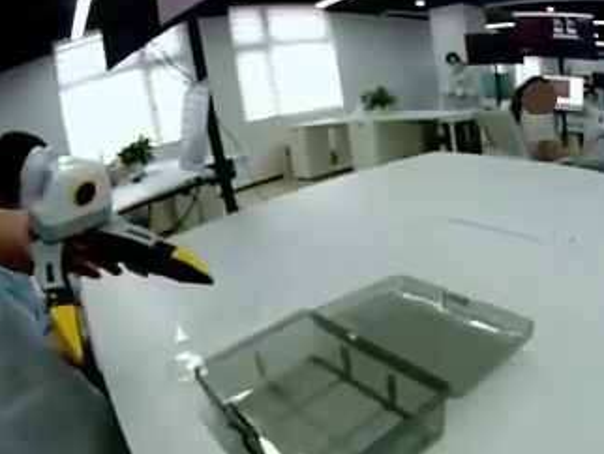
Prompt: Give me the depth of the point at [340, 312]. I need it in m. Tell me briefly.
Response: About 0.36 metres.

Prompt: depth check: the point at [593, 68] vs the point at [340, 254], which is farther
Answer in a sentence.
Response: The point at [593, 68] is the more distant one.

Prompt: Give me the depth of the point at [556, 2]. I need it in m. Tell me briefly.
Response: Estimated at 4.48 metres.

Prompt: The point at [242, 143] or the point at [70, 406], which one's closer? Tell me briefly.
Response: Looks like the point at [70, 406].

